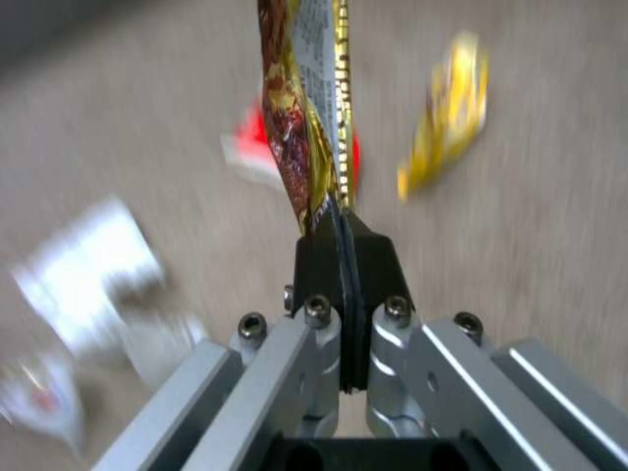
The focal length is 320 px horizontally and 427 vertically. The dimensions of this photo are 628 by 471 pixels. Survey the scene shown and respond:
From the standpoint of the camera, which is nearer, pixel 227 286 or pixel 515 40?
pixel 227 286

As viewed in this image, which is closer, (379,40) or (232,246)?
(232,246)

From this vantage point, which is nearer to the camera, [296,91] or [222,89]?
[296,91]

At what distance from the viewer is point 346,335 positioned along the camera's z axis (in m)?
0.10

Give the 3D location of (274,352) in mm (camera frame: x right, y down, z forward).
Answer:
(-10, 21, 77)

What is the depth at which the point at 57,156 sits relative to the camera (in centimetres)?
43.4

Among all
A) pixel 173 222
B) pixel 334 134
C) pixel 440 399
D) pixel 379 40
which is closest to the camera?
pixel 440 399

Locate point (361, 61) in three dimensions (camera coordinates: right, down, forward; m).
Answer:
(0.066, -0.181, 0.441)

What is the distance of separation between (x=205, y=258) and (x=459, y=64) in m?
0.32

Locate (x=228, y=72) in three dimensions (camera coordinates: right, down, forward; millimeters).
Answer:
(-132, -188, 489)

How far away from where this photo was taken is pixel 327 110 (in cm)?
14.2

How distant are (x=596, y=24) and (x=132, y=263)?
2.156ft

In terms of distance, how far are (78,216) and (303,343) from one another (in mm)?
418

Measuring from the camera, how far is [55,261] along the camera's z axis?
1.162 ft

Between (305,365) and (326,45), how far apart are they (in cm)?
10.5

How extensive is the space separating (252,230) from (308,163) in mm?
217

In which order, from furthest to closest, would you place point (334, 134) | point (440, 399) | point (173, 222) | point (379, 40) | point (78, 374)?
point (379, 40) → point (173, 222) → point (78, 374) → point (334, 134) → point (440, 399)

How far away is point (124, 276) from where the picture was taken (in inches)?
13.22

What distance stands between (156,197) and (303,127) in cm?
30.8

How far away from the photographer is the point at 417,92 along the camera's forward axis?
40.7 centimetres

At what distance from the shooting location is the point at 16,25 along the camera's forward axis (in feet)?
1.65

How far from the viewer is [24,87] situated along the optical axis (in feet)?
1.60

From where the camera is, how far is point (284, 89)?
5.78 inches
